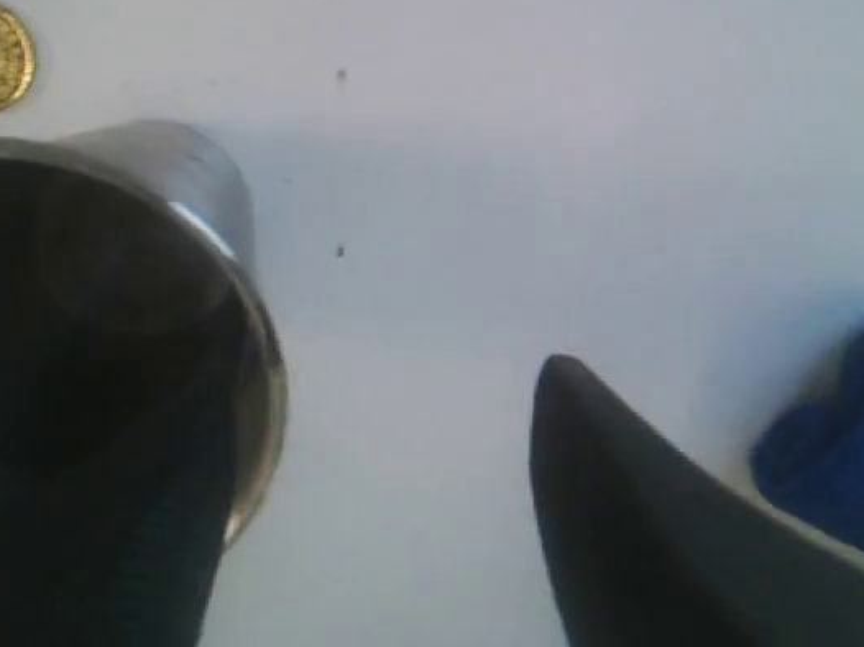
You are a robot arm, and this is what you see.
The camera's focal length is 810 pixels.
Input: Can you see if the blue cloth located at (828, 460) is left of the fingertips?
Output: No.
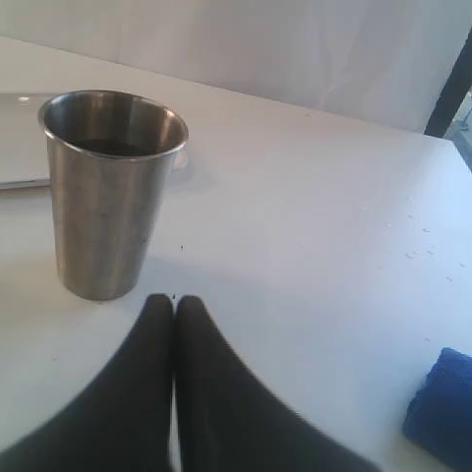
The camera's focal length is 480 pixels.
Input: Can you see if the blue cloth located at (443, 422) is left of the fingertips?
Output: No.
